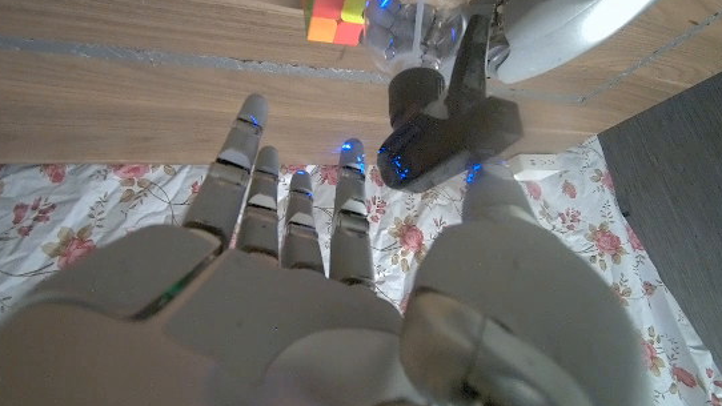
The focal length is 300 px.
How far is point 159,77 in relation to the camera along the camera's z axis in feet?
1.106

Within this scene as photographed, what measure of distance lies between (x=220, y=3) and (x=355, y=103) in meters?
0.219

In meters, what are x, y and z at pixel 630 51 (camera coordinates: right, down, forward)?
(0.398, -0.208, 0.459)

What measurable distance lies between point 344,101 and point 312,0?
0.204m

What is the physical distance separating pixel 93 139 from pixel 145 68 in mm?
183

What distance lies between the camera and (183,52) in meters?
0.311

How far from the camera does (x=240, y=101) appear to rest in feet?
1.312

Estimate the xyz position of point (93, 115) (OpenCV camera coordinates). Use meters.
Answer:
(-0.349, -0.106, 0.372)

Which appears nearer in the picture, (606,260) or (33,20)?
(33,20)

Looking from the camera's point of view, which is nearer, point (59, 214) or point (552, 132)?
point (59, 214)

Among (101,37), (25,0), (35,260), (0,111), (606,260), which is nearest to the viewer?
(25,0)

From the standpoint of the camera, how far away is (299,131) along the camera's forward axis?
1.626 ft

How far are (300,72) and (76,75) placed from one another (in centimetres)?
24.4

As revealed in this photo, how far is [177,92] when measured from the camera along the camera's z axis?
36.2 centimetres

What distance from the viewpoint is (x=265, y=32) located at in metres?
0.309

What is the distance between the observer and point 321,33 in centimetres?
26.4

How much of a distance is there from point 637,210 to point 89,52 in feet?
7.140

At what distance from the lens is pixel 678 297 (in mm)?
1502

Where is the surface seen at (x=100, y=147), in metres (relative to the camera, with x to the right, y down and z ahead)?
(-0.398, -0.079, 0.436)

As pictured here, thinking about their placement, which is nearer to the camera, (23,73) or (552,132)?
(23,73)

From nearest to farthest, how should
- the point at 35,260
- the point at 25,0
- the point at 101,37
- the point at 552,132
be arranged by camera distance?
the point at 25,0, the point at 101,37, the point at 35,260, the point at 552,132

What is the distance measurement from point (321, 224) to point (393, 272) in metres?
0.168

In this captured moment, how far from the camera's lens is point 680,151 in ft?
4.931
